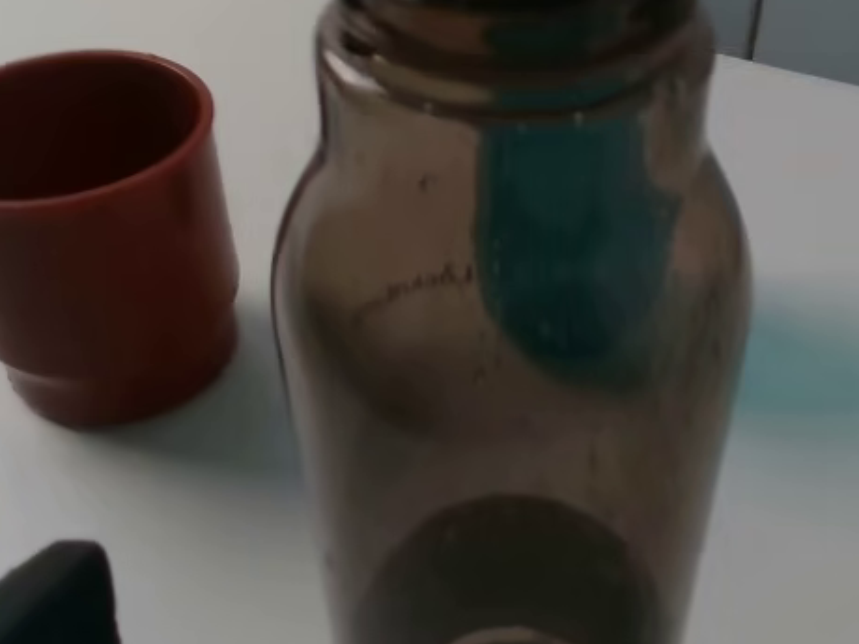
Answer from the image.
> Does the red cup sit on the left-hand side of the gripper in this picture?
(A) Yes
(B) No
A
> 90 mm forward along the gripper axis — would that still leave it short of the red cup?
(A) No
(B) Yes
B
